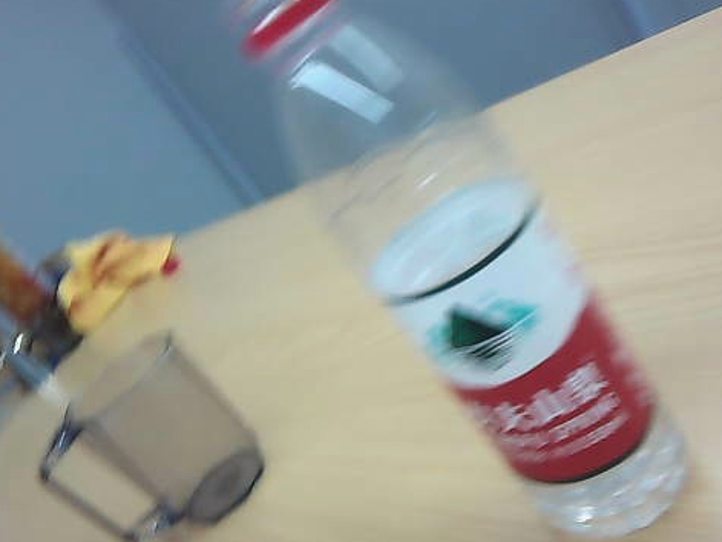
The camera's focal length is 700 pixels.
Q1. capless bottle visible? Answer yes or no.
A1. no

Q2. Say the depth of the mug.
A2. Around 384 millimetres.

